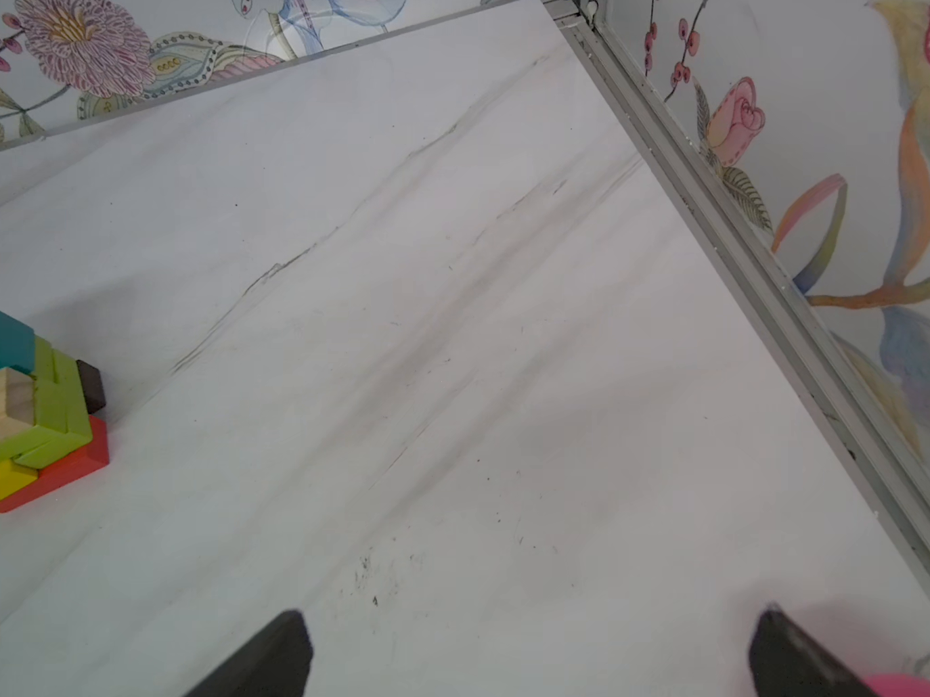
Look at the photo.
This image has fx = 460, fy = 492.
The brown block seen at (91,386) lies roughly 33.5 centimetres from the fingertips.
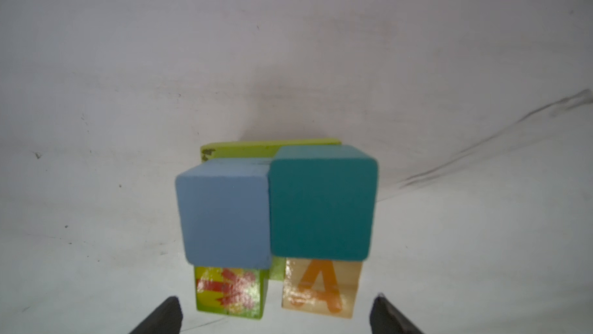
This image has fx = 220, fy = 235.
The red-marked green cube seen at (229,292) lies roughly 2.1 centimetres from the fingertips.
